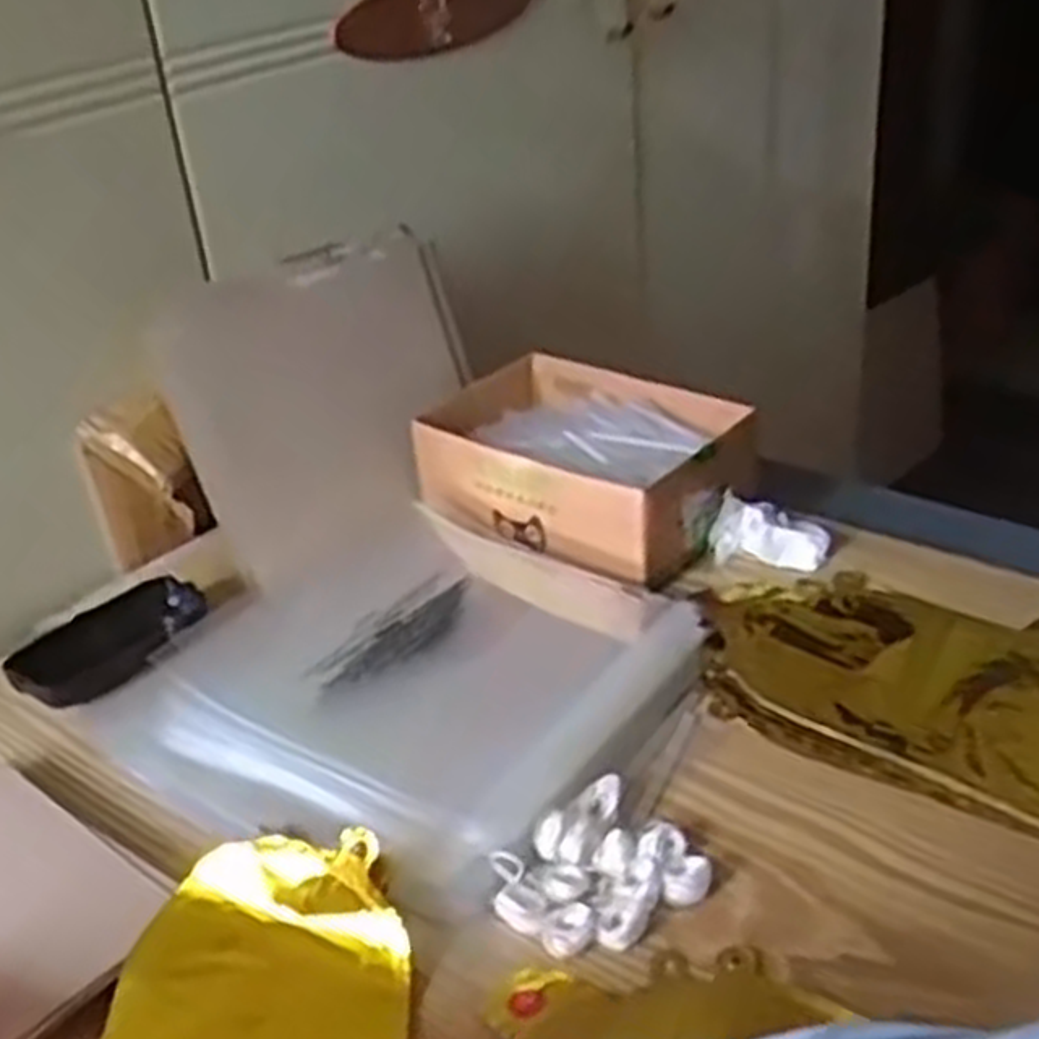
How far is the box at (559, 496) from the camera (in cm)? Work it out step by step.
Edges: (435, 410), (751, 490)
Real span: about 20.3 cm
Span in the image = sqrt((751 - 435)^2 + (490 - 410)^2) = 326 px
Focal length: about 1250 px
Distance = focal length * real span / span in the image = 1250 * 20.3 / 326 = 77.8 cm
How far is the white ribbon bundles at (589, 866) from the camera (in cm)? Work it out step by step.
Edges: (518, 934), (672, 824)
Real span: about 8.0 cm
Span in the image = sqrt((672 - 518)^2 + (934 - 824)^2) = 189 px
Distance = focal length * real span / span in the image = 1250 * 8.0 / 189 = 52.9 cm
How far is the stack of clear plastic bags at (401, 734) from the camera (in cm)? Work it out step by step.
Edges: (76, 714), (698, 623)
Real span: about 32.5 cm
Span in the image = sqrt((698 - 76)^2 + (714 - 623)^2) = 629 px
Distance = focal length * real span / span in the image = 1250 * 32.5 / 629 = 64.6 cm
